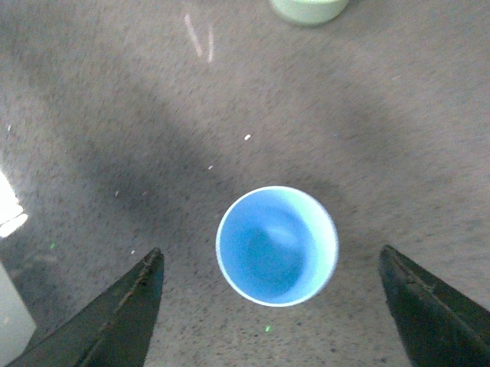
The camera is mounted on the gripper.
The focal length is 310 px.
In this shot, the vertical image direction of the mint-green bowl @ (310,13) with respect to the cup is up.
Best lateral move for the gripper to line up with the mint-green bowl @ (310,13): right.
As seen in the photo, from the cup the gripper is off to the left.
